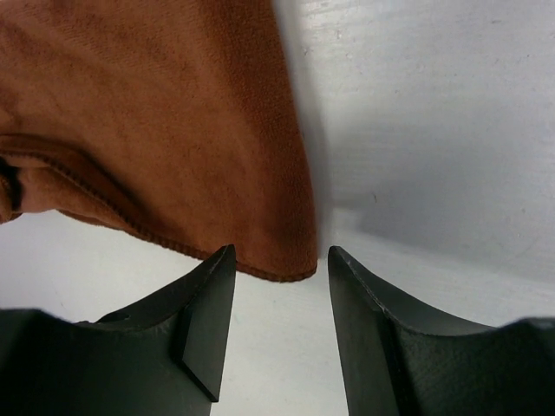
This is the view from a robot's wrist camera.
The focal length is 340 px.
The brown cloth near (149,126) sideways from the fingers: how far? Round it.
Left by 7 cm.
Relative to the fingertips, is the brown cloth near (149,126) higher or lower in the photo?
Higher.
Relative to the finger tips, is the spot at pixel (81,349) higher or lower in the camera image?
Lower.
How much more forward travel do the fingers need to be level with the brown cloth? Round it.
6 cm.
